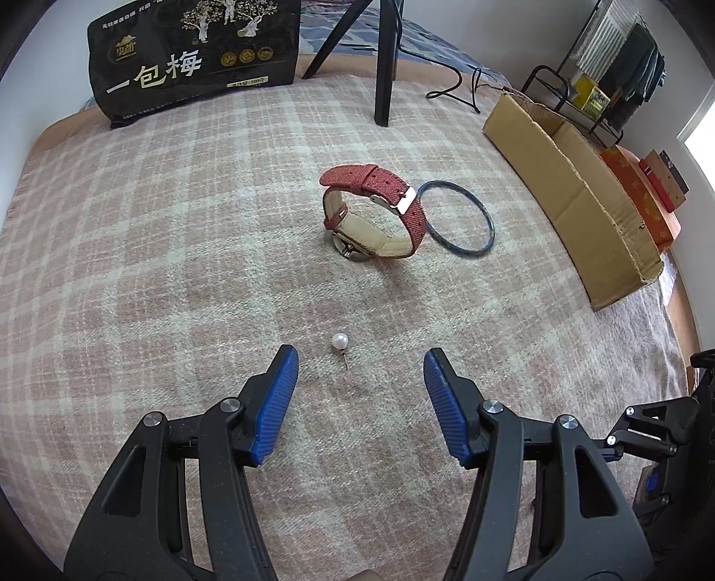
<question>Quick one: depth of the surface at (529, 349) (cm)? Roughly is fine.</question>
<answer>16 cm</answer>
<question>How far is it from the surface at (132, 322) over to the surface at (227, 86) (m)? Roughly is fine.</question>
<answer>0.25 m</answer>
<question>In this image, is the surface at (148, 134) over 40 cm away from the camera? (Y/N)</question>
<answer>N</answer>
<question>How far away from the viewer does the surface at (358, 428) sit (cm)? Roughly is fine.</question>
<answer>12 cm</answer>
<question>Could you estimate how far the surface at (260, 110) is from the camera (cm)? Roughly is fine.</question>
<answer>22 cm</answer>
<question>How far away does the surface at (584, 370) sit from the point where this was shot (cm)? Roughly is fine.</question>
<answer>16 cm</answer>
